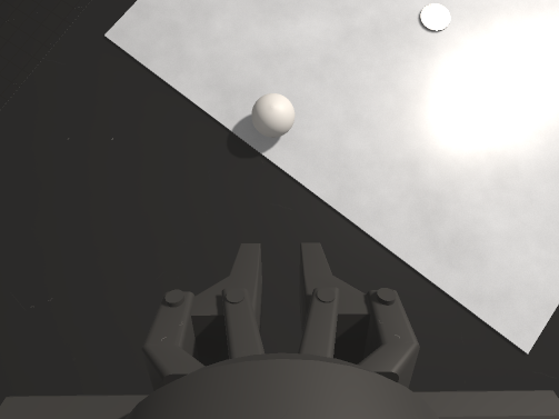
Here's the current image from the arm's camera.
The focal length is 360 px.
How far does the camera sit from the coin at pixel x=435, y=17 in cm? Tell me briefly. Approximately 29.6 cm.
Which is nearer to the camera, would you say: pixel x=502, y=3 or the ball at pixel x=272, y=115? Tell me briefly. Pretty sure it's the ball at pixel x=272, y=115.
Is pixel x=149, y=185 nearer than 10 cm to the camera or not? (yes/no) no
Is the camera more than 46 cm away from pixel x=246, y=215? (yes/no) no
